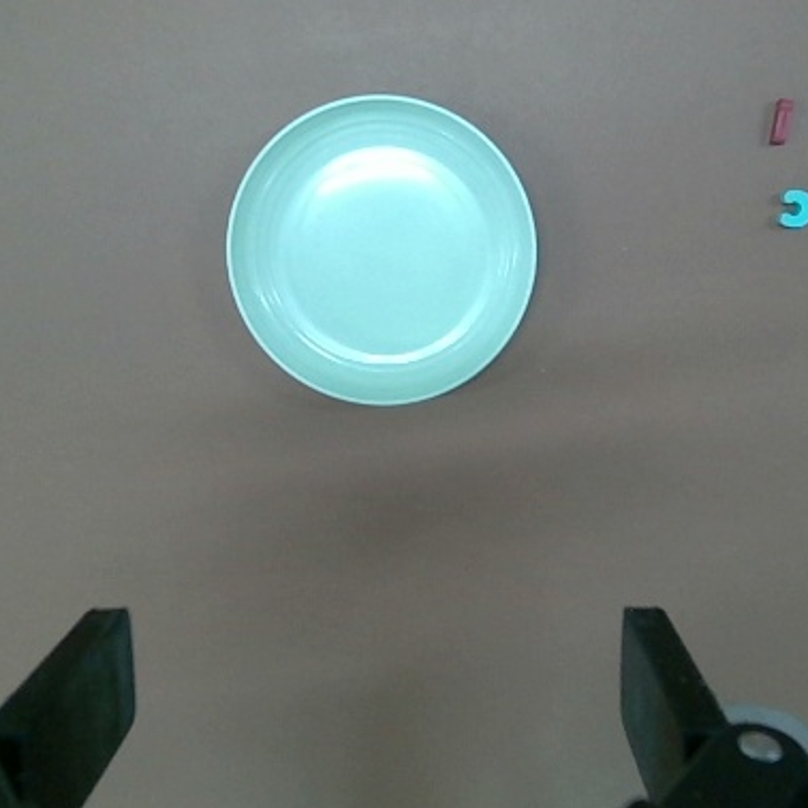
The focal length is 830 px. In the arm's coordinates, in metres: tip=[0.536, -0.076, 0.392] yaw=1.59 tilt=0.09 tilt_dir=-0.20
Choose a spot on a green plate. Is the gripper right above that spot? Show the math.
Green plate: pixel (381, 249)
Going straight down, the gripper lands at: (427, 304)
Error right in the image: about -0.029 m
Error up in the image: about 0.038 m
Image right, in the arm's axes = (cos(yaw), sin(yaw)) = (cos(1.59), sin(1.59)) = (-0.019, 1.000)
Image up, in the arm's axes = (-sin(yaw), cos(yaw)) = (-1.000, -0.019)
Move = error right * image right + error up * image up = -0.029 * (-0.019, 1.000) + 0.038 * (-1.000, -0.019) = (-0.037, -0.030) m
New position = tip + move = (0.536, -0.076) + (-0.037, -0.030) = (0.499, -0.106) m
Distance to move = sqrt((-0.037)^2 + (-0.030)^2) = 0.048 m
Lined up (within 0.02 m)? 0.048 >= 0.02, so no
